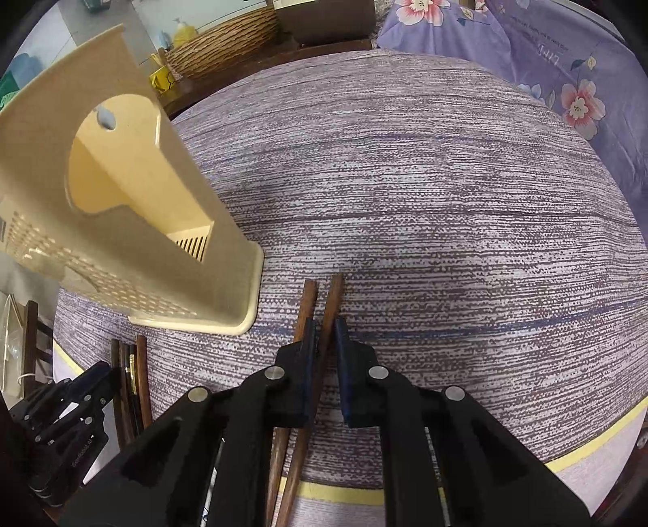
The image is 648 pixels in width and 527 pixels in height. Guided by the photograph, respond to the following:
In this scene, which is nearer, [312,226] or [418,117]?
[312,226]

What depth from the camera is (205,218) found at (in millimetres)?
108

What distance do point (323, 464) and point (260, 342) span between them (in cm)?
7.8

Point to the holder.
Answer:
(134, 211)

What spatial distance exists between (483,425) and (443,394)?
0.67 inches

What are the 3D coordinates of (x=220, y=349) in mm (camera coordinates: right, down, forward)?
(-64, 54, 138)

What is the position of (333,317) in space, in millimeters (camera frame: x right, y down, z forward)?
(4, 30, 130)

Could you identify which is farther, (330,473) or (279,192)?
(279,192)

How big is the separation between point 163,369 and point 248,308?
8.6cm

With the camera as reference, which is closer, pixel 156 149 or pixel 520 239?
pixel 156 149

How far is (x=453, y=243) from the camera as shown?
0.136 metres

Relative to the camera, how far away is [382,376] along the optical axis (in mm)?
73

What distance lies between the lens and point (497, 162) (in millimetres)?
155

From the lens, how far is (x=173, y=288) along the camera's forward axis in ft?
0.282

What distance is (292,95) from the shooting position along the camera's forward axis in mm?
268

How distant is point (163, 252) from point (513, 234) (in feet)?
0.618

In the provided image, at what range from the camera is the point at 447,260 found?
0.434ft

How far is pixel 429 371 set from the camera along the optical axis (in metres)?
0.109
